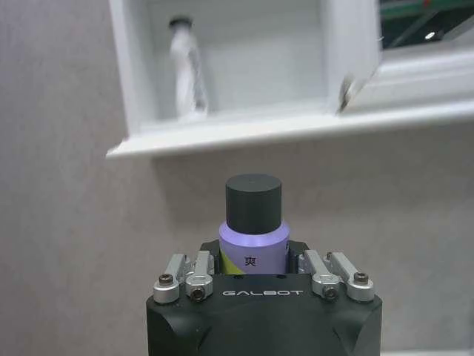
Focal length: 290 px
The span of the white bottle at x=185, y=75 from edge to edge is 3.4 centimeters.
